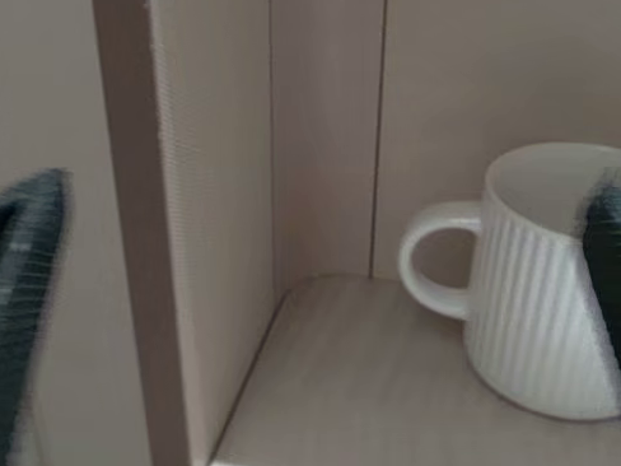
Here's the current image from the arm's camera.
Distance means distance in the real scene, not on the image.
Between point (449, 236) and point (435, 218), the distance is 0.03 m.
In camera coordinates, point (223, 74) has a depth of 0.34 m.
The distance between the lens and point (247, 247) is 0.39 m.
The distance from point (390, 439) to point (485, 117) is 0.17 m.
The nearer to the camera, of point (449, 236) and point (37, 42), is point (37, 42).
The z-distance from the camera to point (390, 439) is 0.37 m.
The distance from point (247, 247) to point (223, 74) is 0.09 m.
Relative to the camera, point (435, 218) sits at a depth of 0.38 m.
